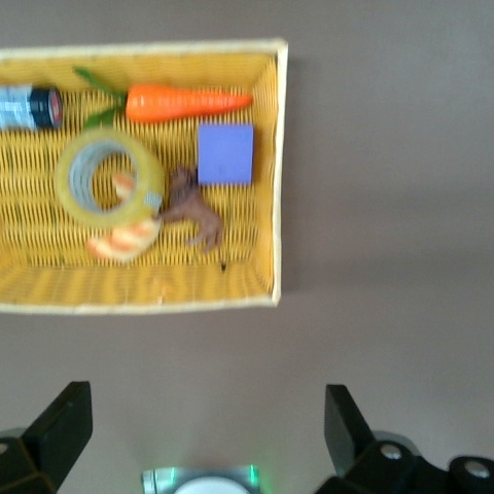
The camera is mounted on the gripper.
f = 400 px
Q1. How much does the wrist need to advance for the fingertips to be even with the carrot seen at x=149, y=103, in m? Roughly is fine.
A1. 0.30m

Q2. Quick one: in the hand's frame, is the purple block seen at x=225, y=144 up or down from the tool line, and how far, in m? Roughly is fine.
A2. 0.14m up

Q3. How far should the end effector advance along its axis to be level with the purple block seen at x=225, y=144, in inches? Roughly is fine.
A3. 11in

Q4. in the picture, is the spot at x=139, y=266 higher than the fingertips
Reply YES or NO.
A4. YES

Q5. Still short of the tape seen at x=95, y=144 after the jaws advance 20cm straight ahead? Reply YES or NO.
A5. YES

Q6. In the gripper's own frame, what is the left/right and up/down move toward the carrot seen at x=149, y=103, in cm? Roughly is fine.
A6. 8cm left and 19cm up

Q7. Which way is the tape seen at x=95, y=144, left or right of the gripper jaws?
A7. left

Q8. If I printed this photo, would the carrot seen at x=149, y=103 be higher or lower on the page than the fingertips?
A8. higher

